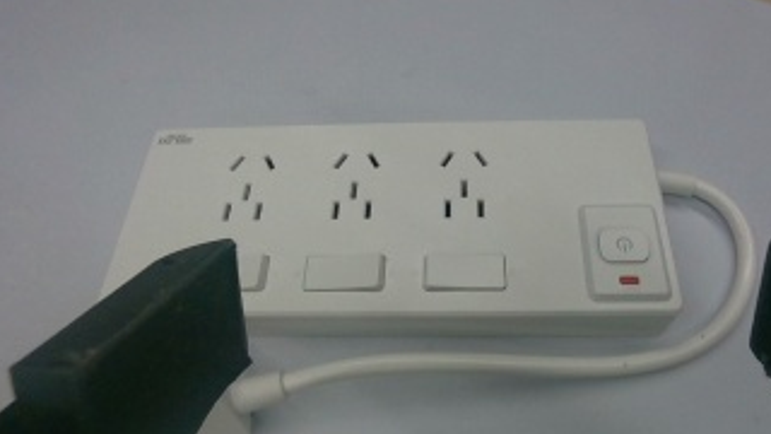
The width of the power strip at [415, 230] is 88mm.
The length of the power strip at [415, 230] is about 213mm.
